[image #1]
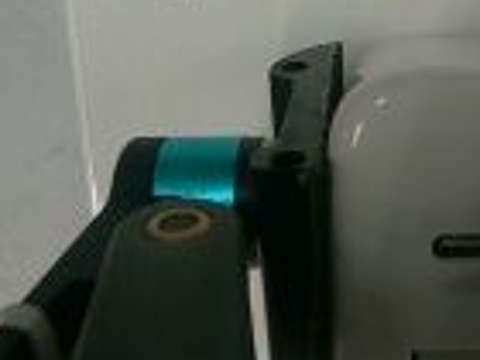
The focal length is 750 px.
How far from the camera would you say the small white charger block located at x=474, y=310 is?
2.5 inches

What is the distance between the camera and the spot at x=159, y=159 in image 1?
3.0 inches

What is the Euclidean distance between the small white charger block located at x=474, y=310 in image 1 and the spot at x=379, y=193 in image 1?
0.5 inches

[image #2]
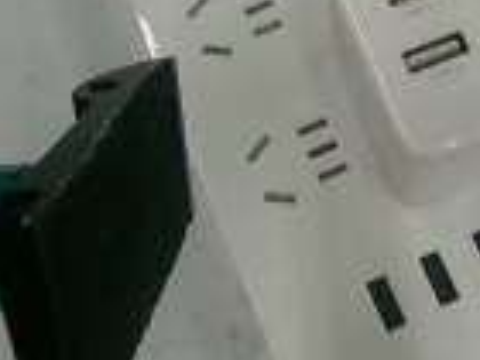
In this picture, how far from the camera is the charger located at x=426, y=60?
5.3 inches

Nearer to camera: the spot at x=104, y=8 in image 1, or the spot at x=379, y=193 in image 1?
The spot at x=379, y=193 in image 1

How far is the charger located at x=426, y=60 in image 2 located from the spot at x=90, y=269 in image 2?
3.0 inches

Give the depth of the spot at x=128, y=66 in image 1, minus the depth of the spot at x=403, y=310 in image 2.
-2.2 inches

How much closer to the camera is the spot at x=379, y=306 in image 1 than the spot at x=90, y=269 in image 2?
0.9 inches

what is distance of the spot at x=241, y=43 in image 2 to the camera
7.7 inches

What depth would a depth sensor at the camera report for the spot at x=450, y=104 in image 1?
2.3 inches

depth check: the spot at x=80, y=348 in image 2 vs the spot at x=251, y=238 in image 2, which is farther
The spot at x=251, y=238 in image 2

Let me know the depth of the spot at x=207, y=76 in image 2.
7.6 inches

